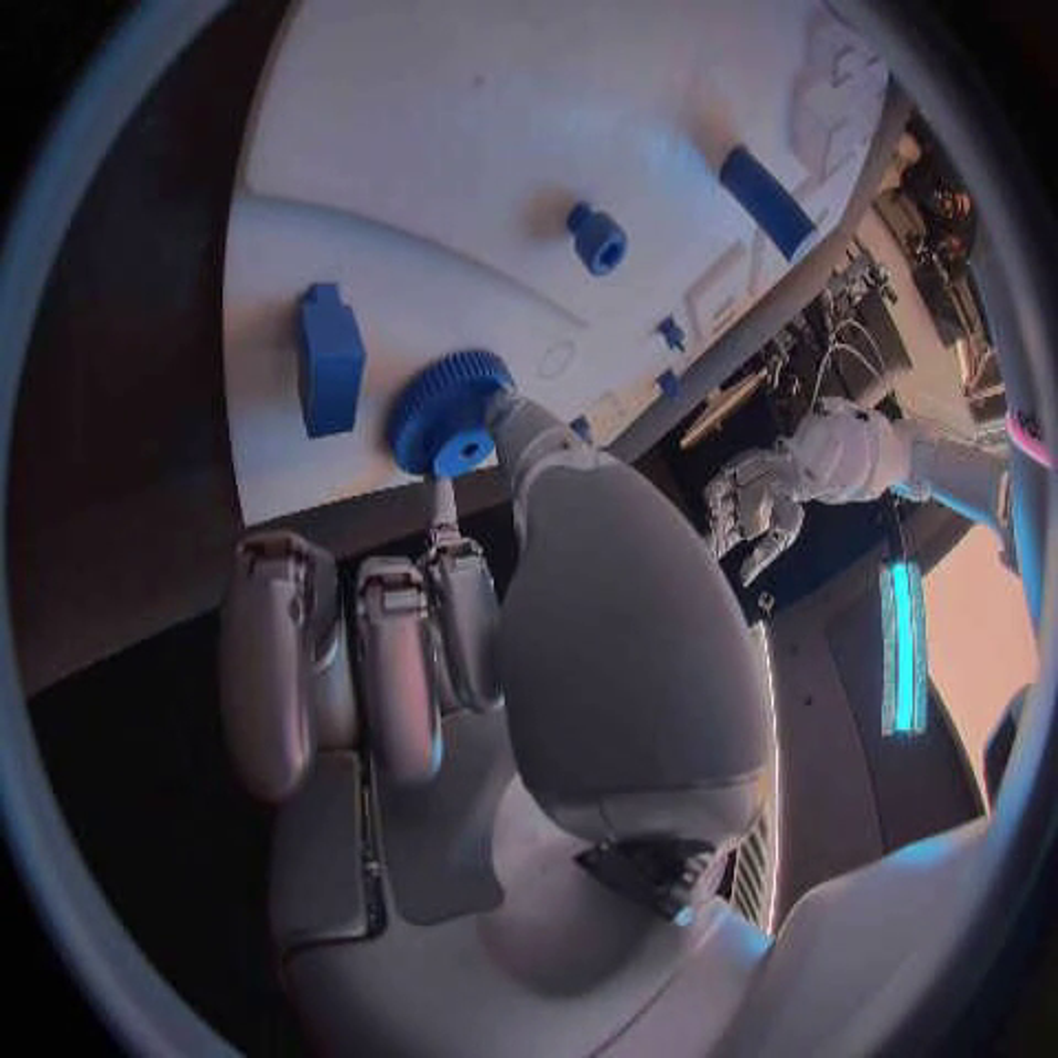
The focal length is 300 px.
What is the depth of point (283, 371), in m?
0.07
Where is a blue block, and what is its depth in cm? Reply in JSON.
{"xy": [331, 355], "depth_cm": 5.0}
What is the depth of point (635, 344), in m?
0.18
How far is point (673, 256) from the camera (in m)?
0.12
